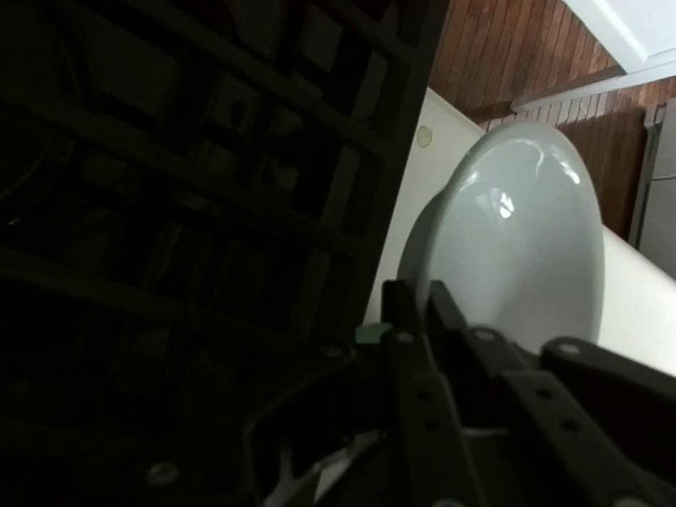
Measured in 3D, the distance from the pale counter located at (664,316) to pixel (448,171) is 31.1 cm.
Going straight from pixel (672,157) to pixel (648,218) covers 30.6 cm.
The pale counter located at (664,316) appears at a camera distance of 49.5 cm.
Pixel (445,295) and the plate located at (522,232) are 7.1 cm apart.
